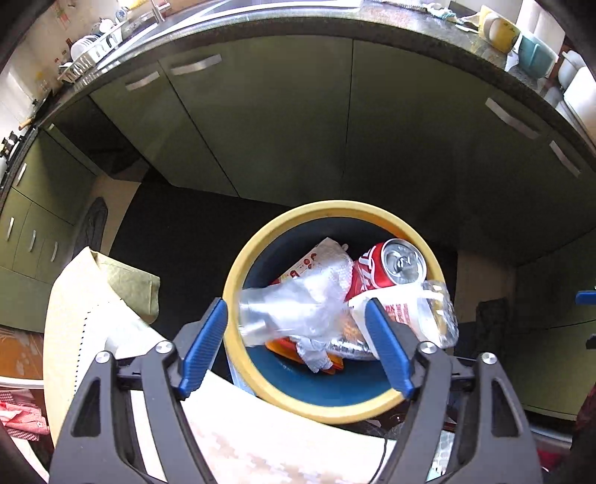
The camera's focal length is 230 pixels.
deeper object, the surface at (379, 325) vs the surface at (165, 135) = the surface at (165, 135)
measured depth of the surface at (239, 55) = 301mm
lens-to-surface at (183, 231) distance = 973mm
